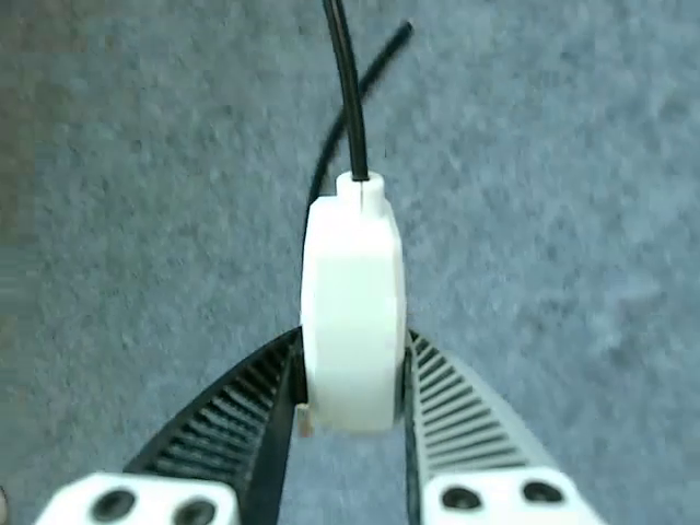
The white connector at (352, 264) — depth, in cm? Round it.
11

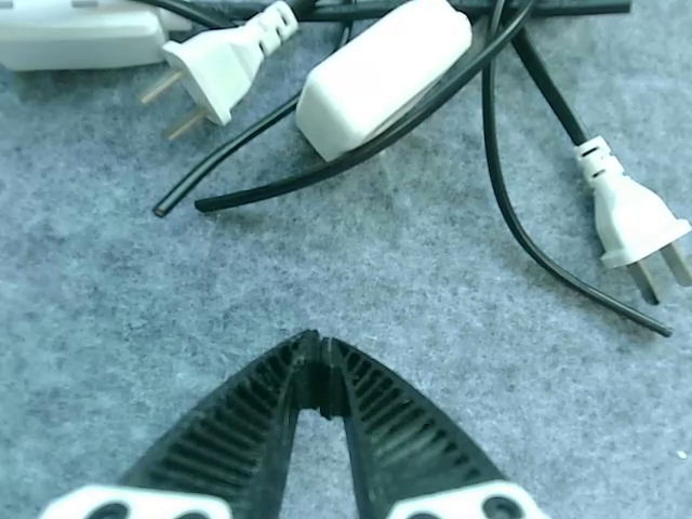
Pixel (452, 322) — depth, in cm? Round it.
15

